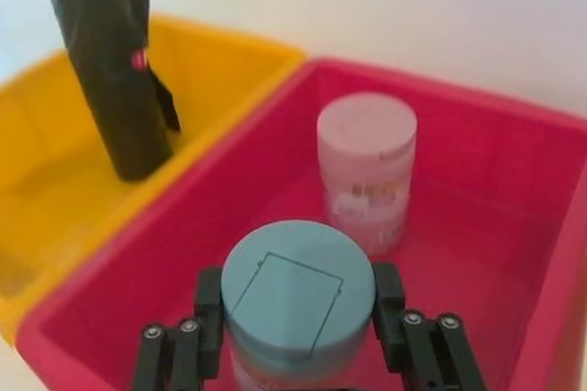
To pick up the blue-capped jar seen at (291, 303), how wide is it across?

4.7 centimetres

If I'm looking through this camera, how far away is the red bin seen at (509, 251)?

28.8 centimetres

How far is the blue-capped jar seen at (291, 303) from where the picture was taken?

15.3 centimetres

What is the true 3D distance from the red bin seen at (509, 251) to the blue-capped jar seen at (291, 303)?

18.6 centimetres

